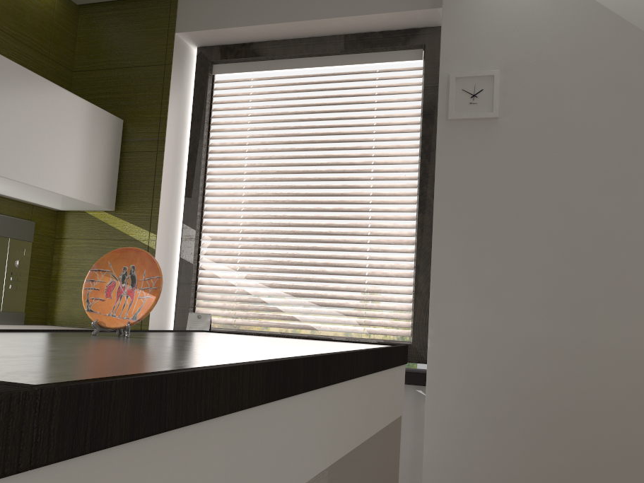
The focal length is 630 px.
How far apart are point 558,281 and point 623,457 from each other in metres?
0.61

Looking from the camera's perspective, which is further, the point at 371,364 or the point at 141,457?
the point at 371,364

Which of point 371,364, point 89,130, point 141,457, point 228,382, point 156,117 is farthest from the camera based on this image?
point 156,117

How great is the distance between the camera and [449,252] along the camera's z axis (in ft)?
7.59

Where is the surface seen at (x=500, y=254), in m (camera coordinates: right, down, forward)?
(0.64, 0.05, 2.26)

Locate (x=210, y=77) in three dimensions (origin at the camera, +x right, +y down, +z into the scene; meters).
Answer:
(-0.54, -0.79, 3.05)

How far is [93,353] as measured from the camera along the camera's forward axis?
2.65ft

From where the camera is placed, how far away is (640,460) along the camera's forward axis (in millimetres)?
2039

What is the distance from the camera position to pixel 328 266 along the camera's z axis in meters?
2.76

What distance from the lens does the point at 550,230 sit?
2.22 metres

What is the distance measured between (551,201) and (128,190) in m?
1.84

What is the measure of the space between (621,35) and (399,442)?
1618 mm

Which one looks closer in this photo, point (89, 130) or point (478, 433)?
point (478, 433)

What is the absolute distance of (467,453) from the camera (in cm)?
220

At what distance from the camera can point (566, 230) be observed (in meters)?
2.20

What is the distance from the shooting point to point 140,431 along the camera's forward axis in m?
0.53

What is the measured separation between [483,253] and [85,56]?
7.03 ft

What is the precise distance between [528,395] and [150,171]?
6.13ft

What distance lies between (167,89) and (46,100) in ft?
1.97

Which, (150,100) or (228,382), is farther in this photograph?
(150,100)

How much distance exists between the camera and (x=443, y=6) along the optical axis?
2.45 m

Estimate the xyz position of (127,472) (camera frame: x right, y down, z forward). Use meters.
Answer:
(-0.16, 0.19, 0.52)

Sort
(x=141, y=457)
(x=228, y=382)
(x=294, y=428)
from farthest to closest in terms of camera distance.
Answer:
(x=294, y=428) → (x=228, y=382) → (x=141, y=457)
